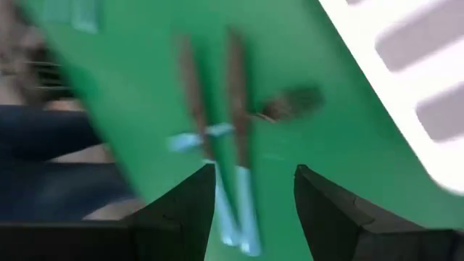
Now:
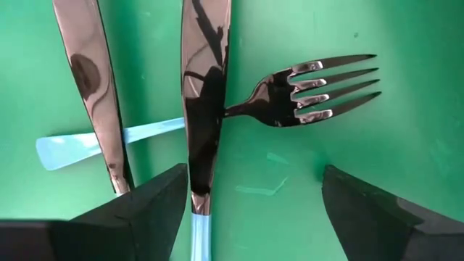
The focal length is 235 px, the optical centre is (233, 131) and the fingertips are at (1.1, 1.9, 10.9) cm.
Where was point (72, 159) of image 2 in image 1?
[182, 144]
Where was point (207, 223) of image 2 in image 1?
[247, 172]
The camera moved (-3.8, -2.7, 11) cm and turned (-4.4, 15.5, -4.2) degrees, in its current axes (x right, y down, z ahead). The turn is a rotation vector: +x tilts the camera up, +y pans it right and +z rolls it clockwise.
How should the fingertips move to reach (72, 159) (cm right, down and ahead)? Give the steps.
In image 1: (182, 144)
Lens distortion: small
With the camera's turn undone = (182, 144) rotated by (4.4, -15.5, 4.2) degrees = (109, 120)
Disparity in y = 120 − 159 = -39 px
Pixels from centre = 120 − 131 = -11 px
Depth = (focal length × move down − pixels from centre × move ahead) ÷ disparity = (235 × (-2.7) − (-11) × 11) ÷ (-39) = (-634.5 − (-121)) ÷ (-39) = -513.5 ÷ (-39) = 13.2 cm
Right of the camera = (x − centre x) × depth ÷ focal length = (72 − 233) × 13.2 ÷ 235 = -9.0 cm
Down from the camera = (y − centre y) × depth ÷ focal length = (159 − 131) × 13.2 ÷ 235 = 1.6 cm
Offset = (right, down, depth) − fingertips = (-9.0, 1.6, 13.2) − (1.1, 1.9, 10.9) = (-10.1, -0.3, 2.3) cm
Would the fingertips close on that exact spot? no
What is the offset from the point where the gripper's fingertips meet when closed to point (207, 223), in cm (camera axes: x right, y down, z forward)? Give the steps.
In image 1: (247, 172)
Lens distortion: small
With the camera's turn undone = (247, 172) rotated by (4.4, -15.5, 4.2) degrees = (180, 153)
Disparity in y = 153 − 223 = -70 px
Pixels from centre = 153 − 131 = 22 px
Depth = (focal length × move down − pixels from centre × move ahead) ÷ disparity = (235 × (-2.7) − 22 × 11) ÷ (-70) = (-634.5 − 242) ÷ (-70) = -876.5 ÷ (-70) = 12.5 cm
Right of the camera = (x − centre x) × depth ÷ focal length = (207 − 233) × 12.5 ÷ 235 = -1.4 cm
Down from the camera = (y − centre y) × depth ÷ focal length = (223 − 131) × 12.5 ÷ 235 = 4.9 cm
Offset = (right, down, depth) − fingertips = (-1.4, 4.9, 12.5) − (1.1, 1.9, 10.9) = (-2.5, 3.0, 1.6) cm
Would the fingertips close on that exact spot? no
